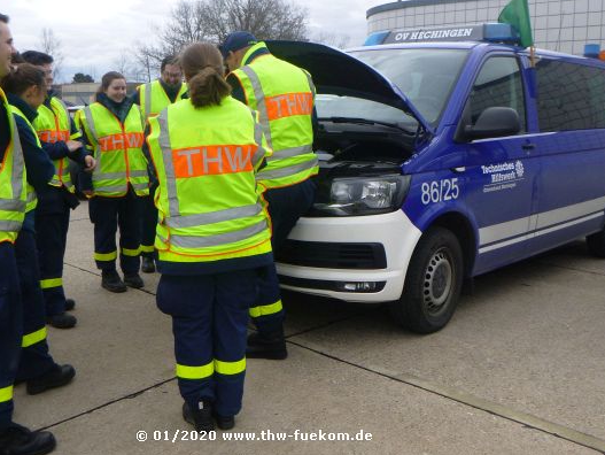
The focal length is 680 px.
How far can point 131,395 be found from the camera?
363 centimetres

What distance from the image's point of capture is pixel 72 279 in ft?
19.3

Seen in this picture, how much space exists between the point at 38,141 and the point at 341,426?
2.02m

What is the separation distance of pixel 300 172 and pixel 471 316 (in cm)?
191

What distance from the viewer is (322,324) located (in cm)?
481

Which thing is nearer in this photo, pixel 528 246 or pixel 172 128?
pixel 172 128

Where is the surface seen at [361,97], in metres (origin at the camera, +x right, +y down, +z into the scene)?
(0.41, -0.93, 4.83)

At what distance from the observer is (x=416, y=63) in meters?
5.09

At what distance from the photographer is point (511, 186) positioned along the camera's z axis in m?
5.10

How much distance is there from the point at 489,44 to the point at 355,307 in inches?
88.3

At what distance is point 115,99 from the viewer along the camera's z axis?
534 centimetres

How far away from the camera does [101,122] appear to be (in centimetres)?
528

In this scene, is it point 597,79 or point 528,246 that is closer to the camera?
point 528,246

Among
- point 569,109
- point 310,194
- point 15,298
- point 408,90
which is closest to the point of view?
point 15,298

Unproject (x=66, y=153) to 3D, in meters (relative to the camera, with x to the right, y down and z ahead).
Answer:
(-1.53, -0.48, 4.29)

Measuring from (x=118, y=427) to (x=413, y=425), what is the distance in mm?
1436

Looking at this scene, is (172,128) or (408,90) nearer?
(172,128)

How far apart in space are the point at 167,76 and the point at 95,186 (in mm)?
1351

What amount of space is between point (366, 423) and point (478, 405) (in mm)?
638

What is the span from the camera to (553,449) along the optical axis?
322 centimetres

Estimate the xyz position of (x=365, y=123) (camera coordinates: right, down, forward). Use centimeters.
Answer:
(44, -74, 482)

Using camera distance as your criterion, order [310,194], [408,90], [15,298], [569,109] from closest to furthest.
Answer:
1. [15,298]
2. [310,194]
3. [408,90]
4. [569,109]

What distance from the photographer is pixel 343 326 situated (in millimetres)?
4770
